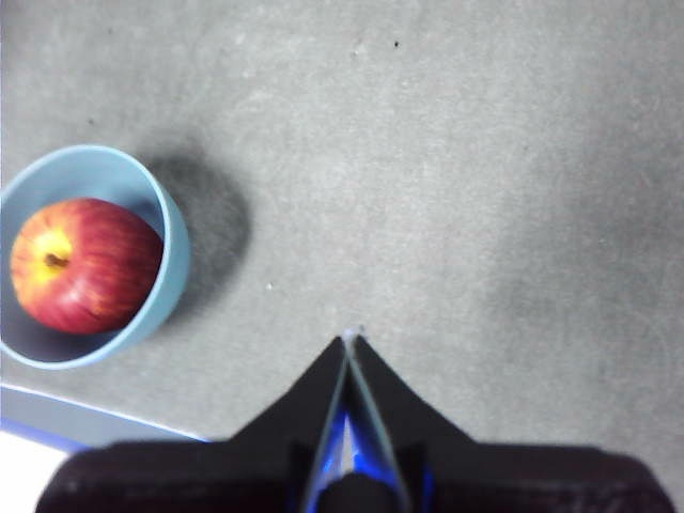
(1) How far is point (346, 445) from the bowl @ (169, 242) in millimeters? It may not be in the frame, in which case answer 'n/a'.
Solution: Looks like 135 mm.
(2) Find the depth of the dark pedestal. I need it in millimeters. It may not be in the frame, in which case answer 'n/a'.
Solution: n/a
